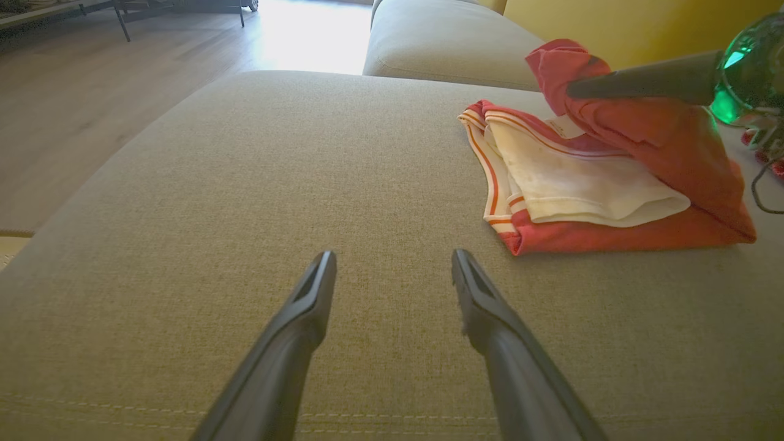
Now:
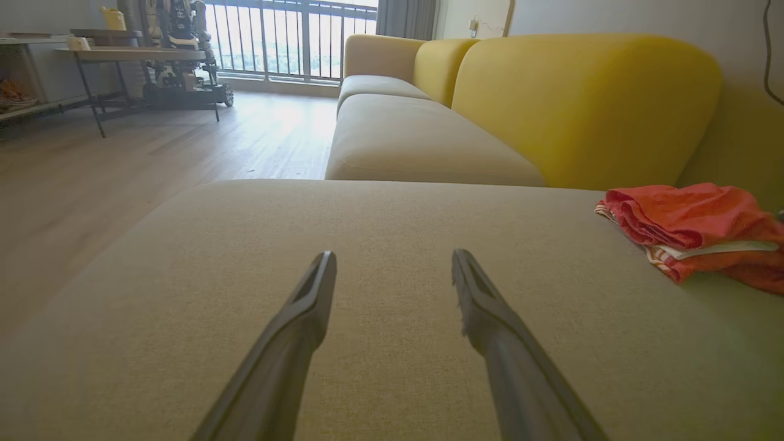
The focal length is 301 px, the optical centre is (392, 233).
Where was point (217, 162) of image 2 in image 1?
[244, 69]
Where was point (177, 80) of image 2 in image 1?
out of view
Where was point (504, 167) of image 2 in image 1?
hidden
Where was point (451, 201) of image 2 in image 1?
[508, 101]
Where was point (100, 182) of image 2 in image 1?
[130, 87]
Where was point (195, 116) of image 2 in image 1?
[220, 21]
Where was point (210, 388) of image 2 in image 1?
[262, 250]
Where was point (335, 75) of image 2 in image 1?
out of view
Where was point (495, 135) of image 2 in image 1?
hidden
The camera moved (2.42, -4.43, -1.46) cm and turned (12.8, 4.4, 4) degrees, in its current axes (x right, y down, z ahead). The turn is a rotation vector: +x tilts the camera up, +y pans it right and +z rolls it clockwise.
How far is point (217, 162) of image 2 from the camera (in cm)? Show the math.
Same point in image 1: (244, 69)
Lens distortion: small
With the camera's turn undone = (244, 69) rotated by (-12.8, -4.4, -4) degrees = (220, 154)
Shift in y = 154 − 162 = -8 px, too small to triangulate
Estimated depth ≈ 156.4 cm
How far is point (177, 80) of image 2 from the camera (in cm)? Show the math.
Same point in image 1: out of view, so can't triangulate
Estimated depth ≈ 249.3 cm
